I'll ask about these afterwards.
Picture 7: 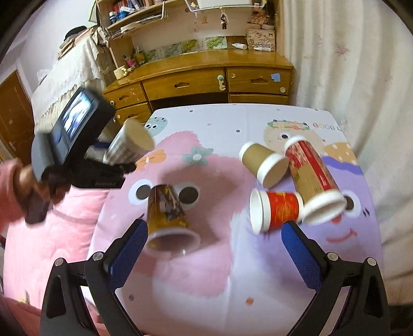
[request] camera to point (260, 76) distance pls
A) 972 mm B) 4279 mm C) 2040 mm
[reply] A
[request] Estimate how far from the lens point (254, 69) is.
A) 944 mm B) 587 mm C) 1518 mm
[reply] A
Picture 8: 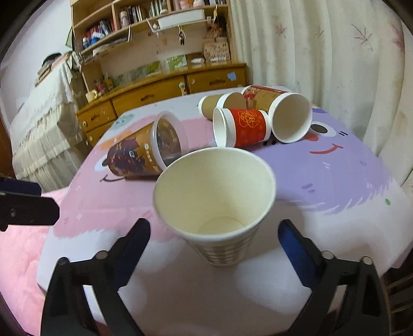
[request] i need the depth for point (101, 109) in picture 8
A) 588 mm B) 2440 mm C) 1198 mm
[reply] C
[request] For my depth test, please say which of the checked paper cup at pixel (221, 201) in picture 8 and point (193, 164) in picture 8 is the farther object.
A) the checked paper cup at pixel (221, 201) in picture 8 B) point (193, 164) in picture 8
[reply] A
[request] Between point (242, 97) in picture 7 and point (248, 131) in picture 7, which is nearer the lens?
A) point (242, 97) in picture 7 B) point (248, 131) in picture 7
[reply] B
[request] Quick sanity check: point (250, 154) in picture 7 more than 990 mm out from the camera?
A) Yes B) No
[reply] B
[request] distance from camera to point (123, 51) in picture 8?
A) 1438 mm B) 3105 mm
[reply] A
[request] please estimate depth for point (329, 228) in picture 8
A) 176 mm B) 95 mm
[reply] A
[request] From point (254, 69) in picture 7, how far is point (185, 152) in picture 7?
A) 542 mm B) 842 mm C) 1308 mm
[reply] B
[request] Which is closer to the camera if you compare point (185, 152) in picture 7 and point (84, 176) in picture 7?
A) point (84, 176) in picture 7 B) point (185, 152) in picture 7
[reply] A
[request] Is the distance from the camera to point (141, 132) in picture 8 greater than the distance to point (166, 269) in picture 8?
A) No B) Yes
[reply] B
